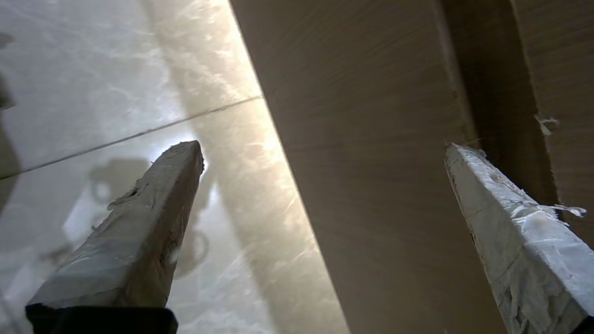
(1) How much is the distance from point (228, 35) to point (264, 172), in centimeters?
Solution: The distance is about 24.6 cm.
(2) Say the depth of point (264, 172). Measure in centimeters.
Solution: That's 58.6 cm.
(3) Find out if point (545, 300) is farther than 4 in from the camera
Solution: No
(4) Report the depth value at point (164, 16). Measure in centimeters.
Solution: Somewhere near 52.1 cm.
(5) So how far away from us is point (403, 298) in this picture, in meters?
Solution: Close to 0.266 m.
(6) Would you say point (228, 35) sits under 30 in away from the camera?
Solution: Yes
